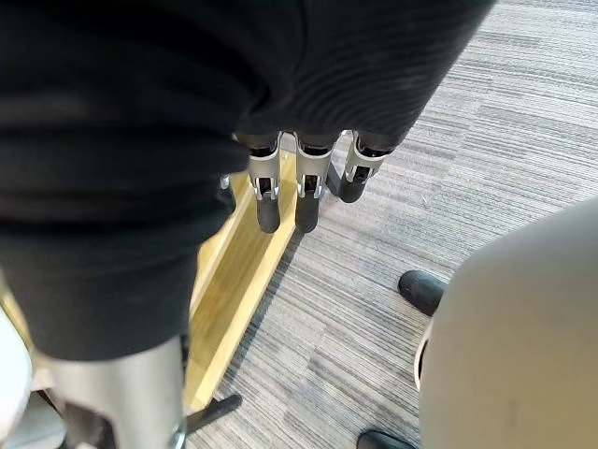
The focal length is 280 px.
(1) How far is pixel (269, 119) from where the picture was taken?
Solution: approx. 0.068 m
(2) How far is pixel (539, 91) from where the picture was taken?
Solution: approx. 0.523 m
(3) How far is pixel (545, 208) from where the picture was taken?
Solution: approx. 0.481 m
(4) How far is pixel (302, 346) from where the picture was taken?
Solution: approx. 0.601 m
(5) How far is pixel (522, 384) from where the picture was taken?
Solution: approx. 0.099 m
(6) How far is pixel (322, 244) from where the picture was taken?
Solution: approx. 0.631 m
